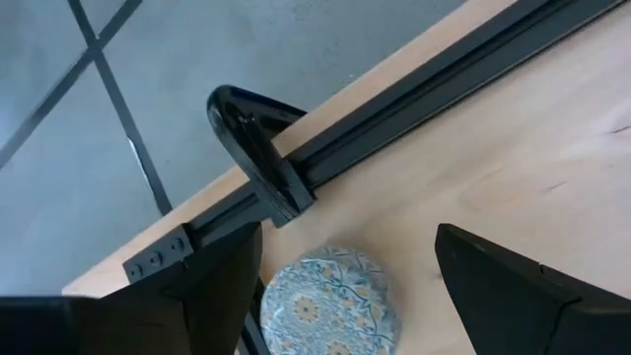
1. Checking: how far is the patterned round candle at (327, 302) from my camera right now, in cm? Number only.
13.9
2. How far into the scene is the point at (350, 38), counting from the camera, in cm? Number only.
83.4
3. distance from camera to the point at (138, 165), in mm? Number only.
1189
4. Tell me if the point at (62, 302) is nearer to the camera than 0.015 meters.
no
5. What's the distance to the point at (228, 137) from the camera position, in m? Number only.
0.154
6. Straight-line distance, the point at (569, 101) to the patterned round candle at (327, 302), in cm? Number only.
13.1
